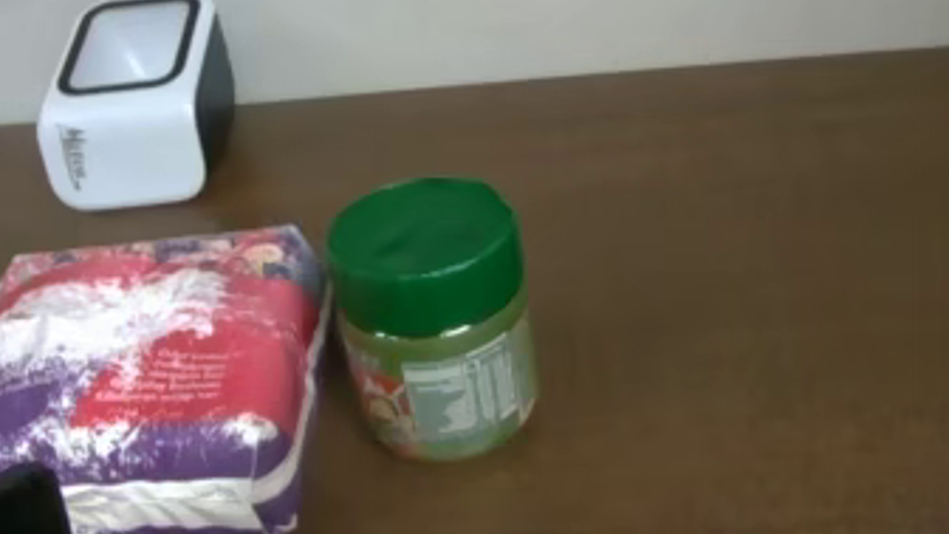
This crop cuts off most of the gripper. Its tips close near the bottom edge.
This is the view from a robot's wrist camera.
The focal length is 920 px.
How far is the green cap at pixel <425, 241> from my fingertips in mm?
about 215 mm
